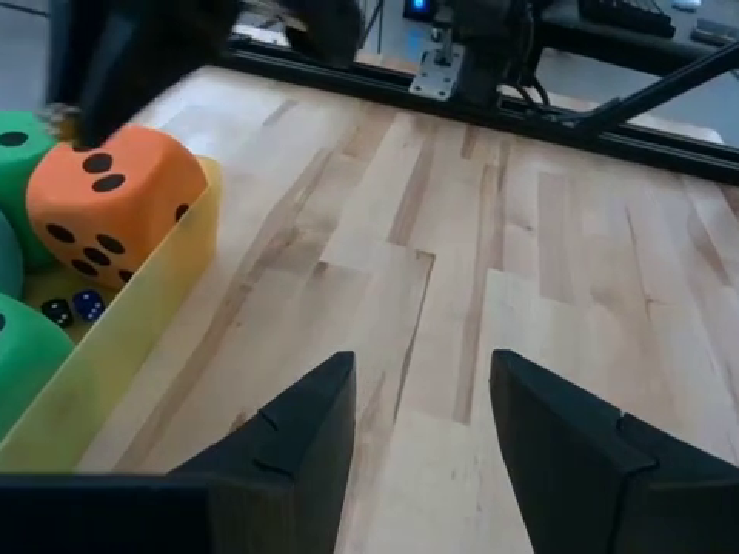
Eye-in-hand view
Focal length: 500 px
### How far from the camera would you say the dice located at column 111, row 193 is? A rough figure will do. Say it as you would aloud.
Twenty-eight centimetres

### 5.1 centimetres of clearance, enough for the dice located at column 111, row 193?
No

